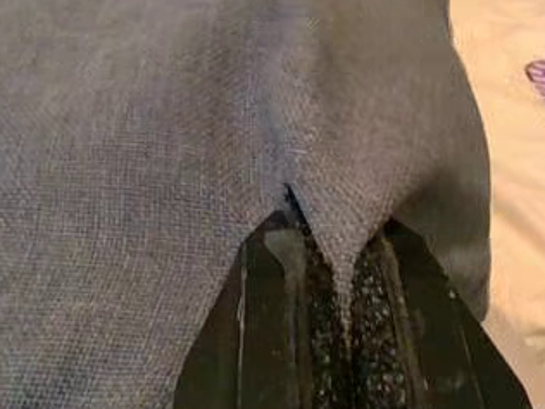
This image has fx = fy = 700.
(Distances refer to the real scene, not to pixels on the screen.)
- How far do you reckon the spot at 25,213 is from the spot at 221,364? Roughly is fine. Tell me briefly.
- Just about 5cm.
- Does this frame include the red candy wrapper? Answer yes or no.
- no
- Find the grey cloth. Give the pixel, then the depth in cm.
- 50,206, 11cm
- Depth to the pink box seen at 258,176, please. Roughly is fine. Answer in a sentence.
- I can't tell, because I don't see any pink box.
